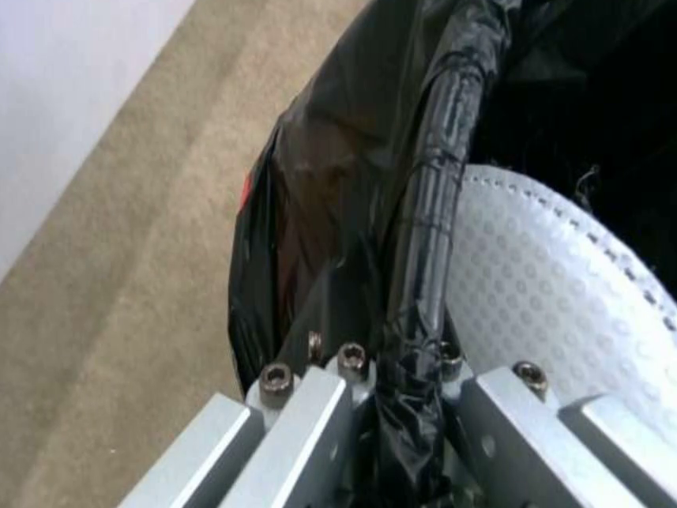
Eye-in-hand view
Input: How far from the camera would you say the spot at column 125, row 378 is? Round it. Spell it out.
Output: Eighteen inches.
Input: Where in the image can you see a crinkly black liner bag?
Output: column 354, row 182
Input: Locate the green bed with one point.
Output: No green bed in this image.
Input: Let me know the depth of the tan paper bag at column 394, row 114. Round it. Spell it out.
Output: Not in view.
